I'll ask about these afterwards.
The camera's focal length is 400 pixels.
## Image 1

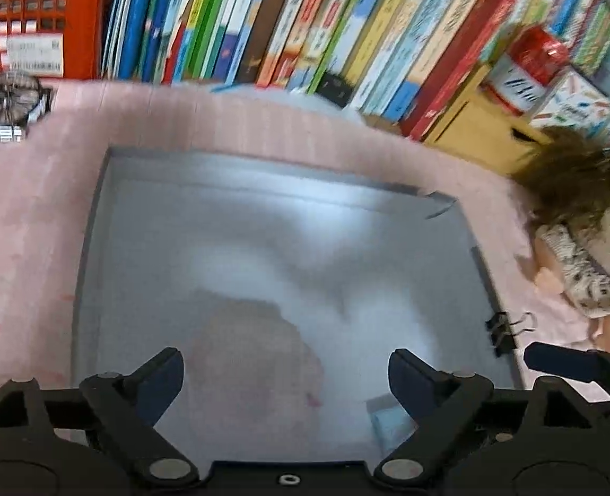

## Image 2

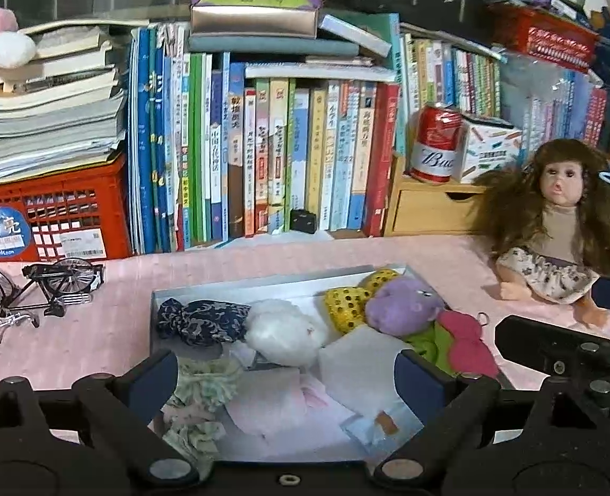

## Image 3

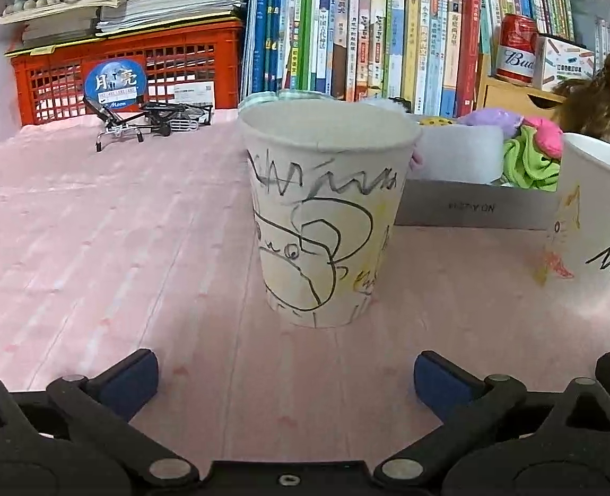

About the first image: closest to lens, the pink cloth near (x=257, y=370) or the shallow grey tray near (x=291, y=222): The pink cloth.
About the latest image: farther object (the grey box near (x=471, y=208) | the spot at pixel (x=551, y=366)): The grey box near (x=471, y=208).
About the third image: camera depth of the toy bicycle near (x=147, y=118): 48 centimeters.
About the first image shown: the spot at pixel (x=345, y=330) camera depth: 27 centimeters.
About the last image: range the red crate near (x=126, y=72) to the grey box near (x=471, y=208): 51 centimeters.
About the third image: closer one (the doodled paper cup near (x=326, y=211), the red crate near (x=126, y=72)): The doodled paper cup.
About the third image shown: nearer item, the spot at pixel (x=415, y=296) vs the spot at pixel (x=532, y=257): The spot at pixel (x=415, y=296).
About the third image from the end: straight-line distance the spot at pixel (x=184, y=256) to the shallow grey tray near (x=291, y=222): 9 centimeters.
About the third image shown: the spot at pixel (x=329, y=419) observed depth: 14 centimeters.
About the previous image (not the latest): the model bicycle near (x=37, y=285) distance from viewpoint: 41 centimeters.
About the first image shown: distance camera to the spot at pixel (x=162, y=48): 32 centimeters.
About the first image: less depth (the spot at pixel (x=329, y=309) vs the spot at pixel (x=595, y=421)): The spot at pixel (x=595, y=421).
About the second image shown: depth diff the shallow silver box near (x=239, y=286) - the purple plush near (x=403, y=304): 7 centimeters.
